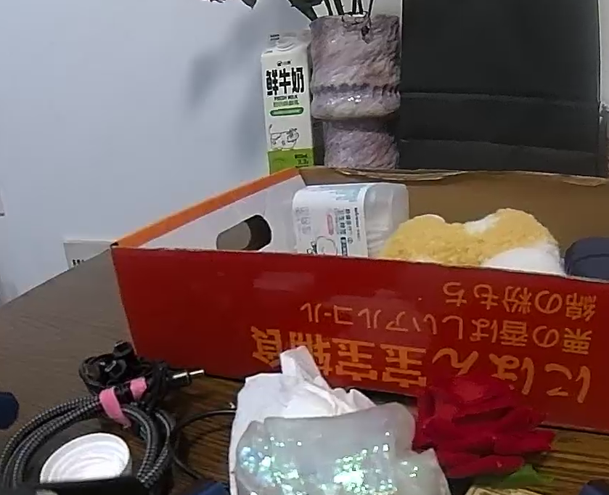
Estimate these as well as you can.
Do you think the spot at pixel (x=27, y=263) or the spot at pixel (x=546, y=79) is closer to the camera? the spot at pixel (x=546, y=79)
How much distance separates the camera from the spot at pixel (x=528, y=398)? 20 centimetres
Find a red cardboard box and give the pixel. (x=374, y=318)
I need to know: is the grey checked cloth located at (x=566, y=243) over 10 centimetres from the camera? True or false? grey checked cloth not visible
